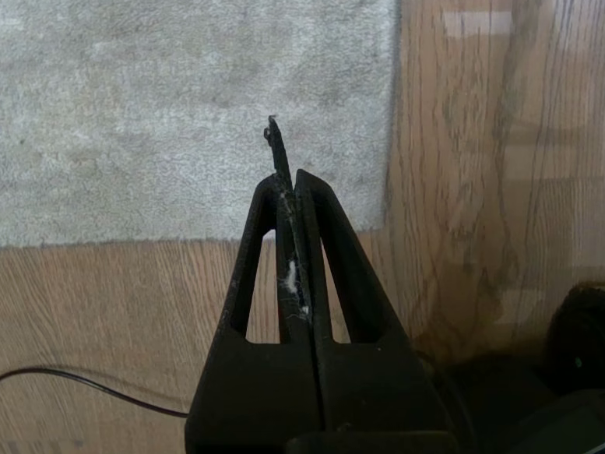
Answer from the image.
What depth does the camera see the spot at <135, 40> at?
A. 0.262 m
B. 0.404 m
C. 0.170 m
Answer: B. 0.404 m
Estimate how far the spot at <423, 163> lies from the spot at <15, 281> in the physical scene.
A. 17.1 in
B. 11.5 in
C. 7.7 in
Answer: A. 17.1 in
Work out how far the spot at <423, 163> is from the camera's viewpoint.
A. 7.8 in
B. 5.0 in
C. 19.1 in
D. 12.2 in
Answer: C. 19.1 in
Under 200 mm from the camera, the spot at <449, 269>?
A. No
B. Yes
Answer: A. No
